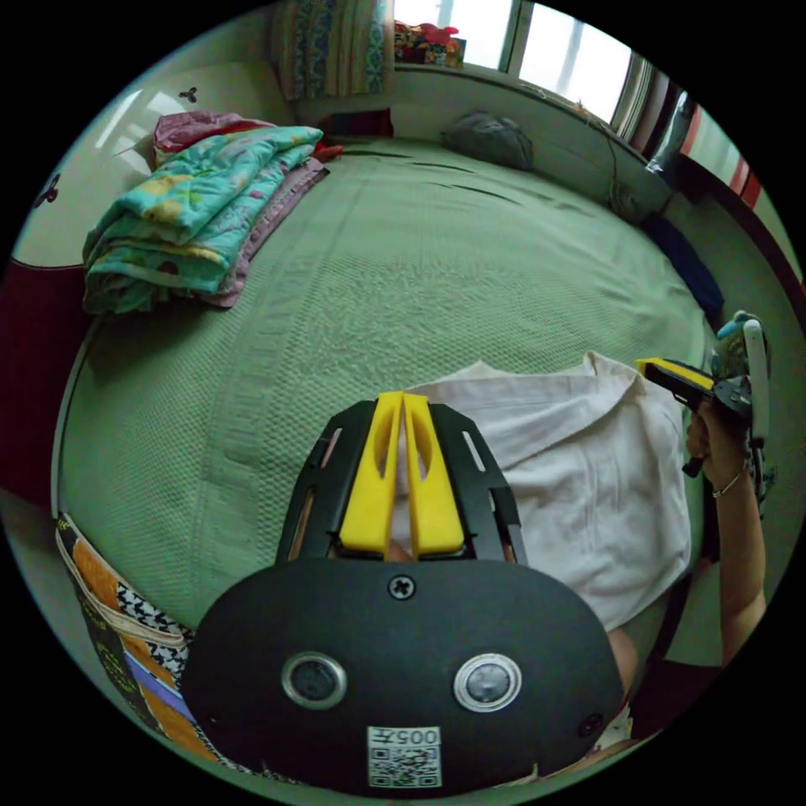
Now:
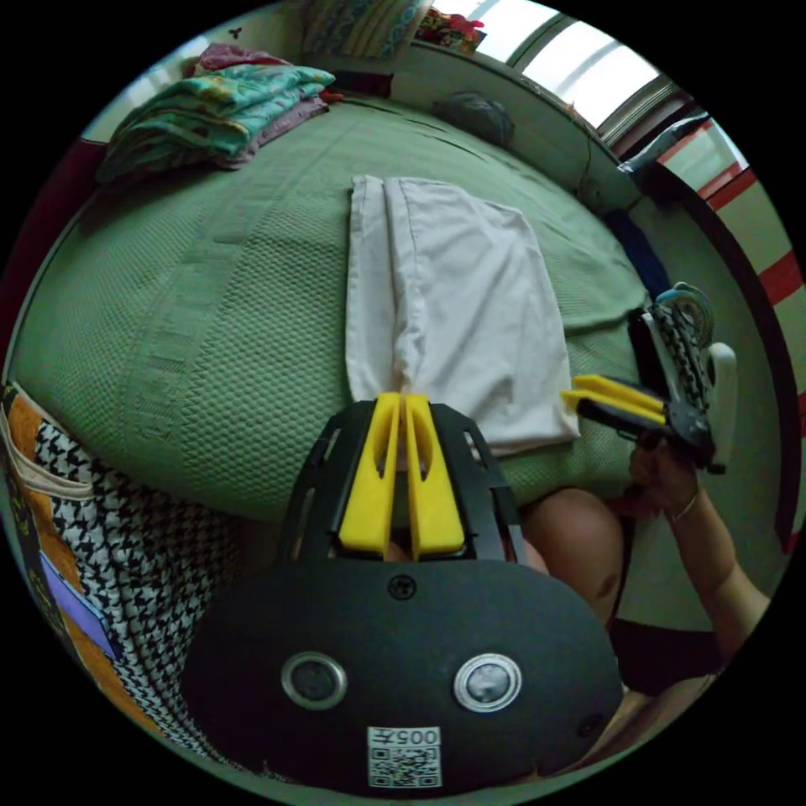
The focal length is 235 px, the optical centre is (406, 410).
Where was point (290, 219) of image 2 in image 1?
[298, 424]
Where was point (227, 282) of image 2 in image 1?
[255, 518]
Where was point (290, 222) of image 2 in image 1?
[297, 429]
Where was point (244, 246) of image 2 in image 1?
[258, 469]
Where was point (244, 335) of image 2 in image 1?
hidden
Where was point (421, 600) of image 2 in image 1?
on the gripper
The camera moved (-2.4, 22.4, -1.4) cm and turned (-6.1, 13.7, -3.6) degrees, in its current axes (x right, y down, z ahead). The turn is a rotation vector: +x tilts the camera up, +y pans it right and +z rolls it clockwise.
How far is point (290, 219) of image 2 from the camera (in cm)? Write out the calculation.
Same point in image 1: (298, 424)
Lens distortion: too large to triangulate
Depth ≈ 21.9 cm
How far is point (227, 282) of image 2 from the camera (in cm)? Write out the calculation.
Same point in image 1: (255, 518)
Lens distortion: too large to triangulate
Depth ≈ 18.8 cm
